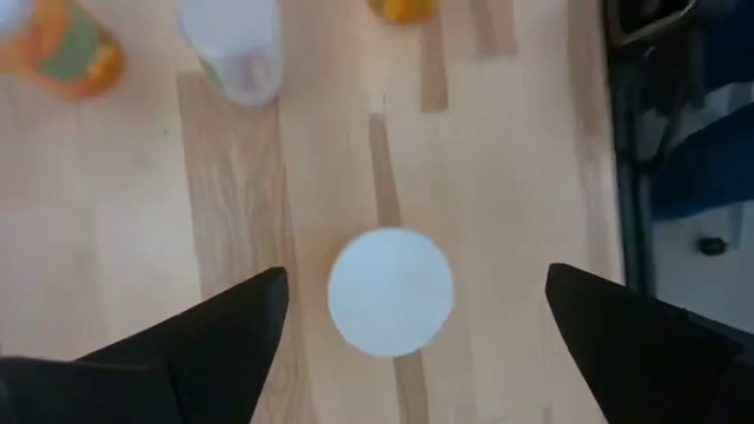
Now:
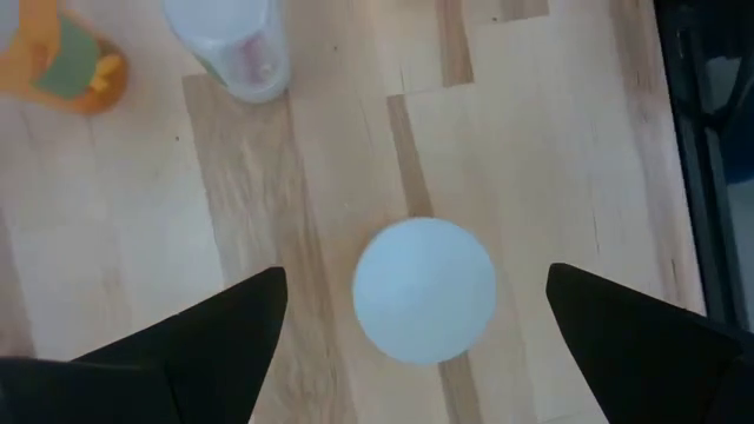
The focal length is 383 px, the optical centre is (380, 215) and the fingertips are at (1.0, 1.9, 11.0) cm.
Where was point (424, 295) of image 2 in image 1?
[393, 294]
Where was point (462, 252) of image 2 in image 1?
[428, 259]
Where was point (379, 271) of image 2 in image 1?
[356, 270]
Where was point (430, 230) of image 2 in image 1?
[402, 238]
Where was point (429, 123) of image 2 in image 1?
[405, 143]
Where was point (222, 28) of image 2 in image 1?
[229, 38]
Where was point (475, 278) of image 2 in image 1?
[437, 281]
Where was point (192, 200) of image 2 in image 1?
[174, 193]
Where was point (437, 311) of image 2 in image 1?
[403, 308]
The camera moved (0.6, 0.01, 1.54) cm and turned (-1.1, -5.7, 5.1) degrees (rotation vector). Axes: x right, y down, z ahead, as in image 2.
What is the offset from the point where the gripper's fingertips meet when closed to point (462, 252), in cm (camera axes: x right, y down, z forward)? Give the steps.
In image 1: (428, 259)
Lens distortion: small
Corrected for the turn = (428, 259) rotated by (1.1, 5.7, -5.1) degrees = (471, 246)
Parallax in x = 471 - 462 = 9 px, too small to triangulate
Depth ≈ 11.8 cm
Right of the camera = (x - centre x) × depth / focal length = (462 - 380) × 11.8 / 383 = 2.5 cm
Down from the camera = (y - centre y) × depth / focal length = (252 - 215) × 11.8 / 383 = 1.1 cm
From the fingertips = (right, down, depth) - fingertips = (2.5, 1.1, 11.8) - (1.0, 1.9, 11.0) = (1.5, -0.8, 0.8) cm
If I closed now, would that point be between the fingertips? maybe
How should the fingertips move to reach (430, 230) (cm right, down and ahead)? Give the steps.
In image 1: (402, 238)
Lens distortion: small
Corrected for the turn = (402, 238) rotated by (1.1, 5.7, -5.1) degrees = (442, 227)
Parallax in x = 442 - 430 = 12 px
Pixels from centre = 442 - 380 = 62 px
Depth = (focal length × move right - pixels from centre × move ahead) / parallax = (383 × 0.6 - 62 × 1.54) / 12 = (229.8 - 95.48) / 12 = 134.32 / 12 = 11.2 cm
Right of the camera = (x - centre x) × depth / focal length = (430 - 380) × 11.2 / 383 = 1.5 cm
Down from the camera = (y - centre y) × depth / focal length = (230 - 215) × 11.2 / 383 = 0.4 cm
From the fingertips = (right, down, depth) - fingertips = (1.5, 0.4, 11.2) - (1.0, 1.9, 11.0) = (0.5, -1.5, 0.2) cm
If I closed now, would that point be between the fingertips? maybe
